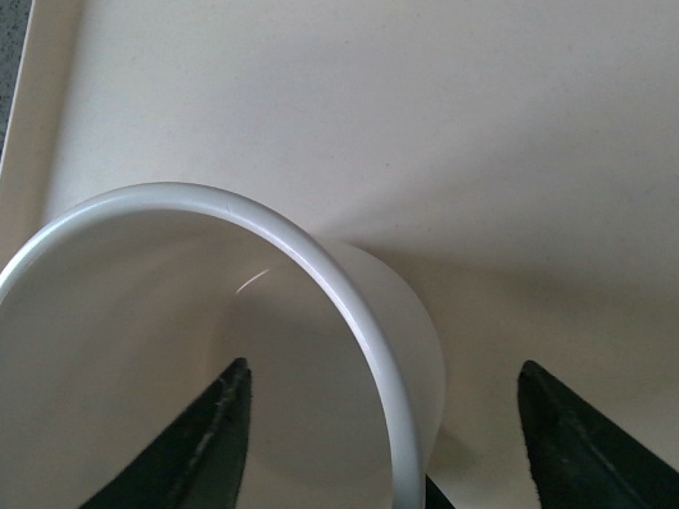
what is distance of the point at 212,450 to the camera
Give it in millimetres. Number only.
77

Relative to the point at 537,331, how far back does the point at 289,147 sit? Give it in millimetres. Number only.
29

Along the viewing direction, how far away is the point at 578,97? Give it in millimetres. Number only.
154

Can you tell how far the point at 388,420 is from the camera? Give it in millimetres. Number only.
78

i need the depth for the point at 560,441
Give it in millimetres. Number only.
81

The point at 535,444 is how far from the camera? Give it in millimetres. Number only.
90

Say how far the point at 212,450 is from the point at 289,147. Give it in millimetres. Number only.
124

